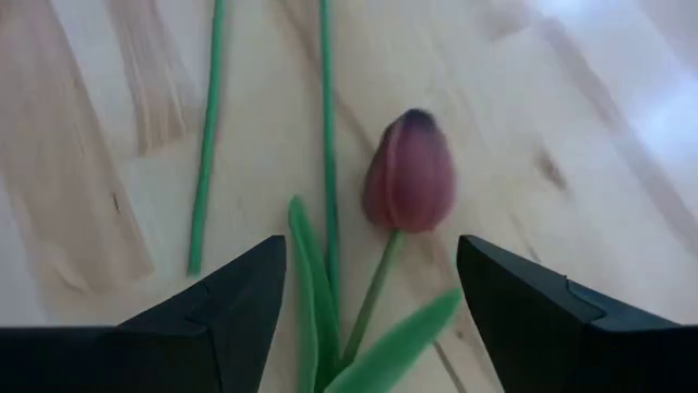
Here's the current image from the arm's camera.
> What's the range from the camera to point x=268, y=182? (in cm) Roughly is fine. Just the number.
15
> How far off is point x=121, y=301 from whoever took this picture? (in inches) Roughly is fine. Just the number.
5
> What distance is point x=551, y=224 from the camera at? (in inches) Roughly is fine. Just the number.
6
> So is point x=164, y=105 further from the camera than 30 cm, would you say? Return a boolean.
false
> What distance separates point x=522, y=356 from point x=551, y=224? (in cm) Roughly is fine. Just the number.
10
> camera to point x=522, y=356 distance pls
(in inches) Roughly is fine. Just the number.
3
